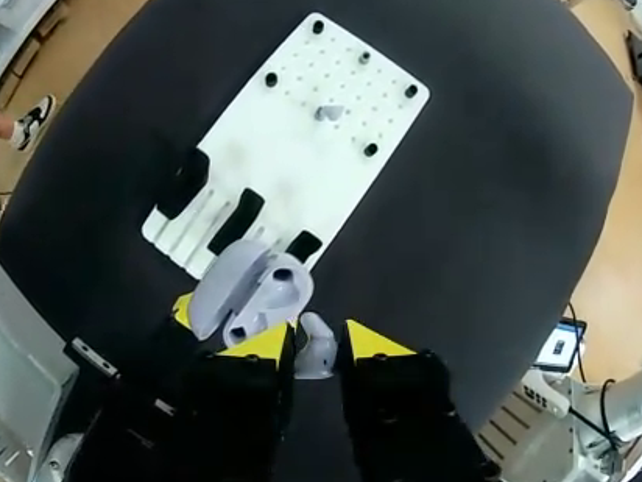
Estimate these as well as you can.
### Camera-to-spot at [295, 270] range in inches?
5.4 inches

### Camera-to-spot at [304, 415] range in inches?
12.9 inches

### Camera-to-spot at [301, 148] range in inches?
12.0 inches

### Camera-to-spot at [471, 131] range in inches?
12.9 inches

### Camera-to-spot at [151, 206] range in inches?
11.8 inches

### Camera-to-spot at [407, 326] range in inches?
13.1 inches

### At what distance from the camera does the spot at [366, 228] appear in inches?
12.6 inches

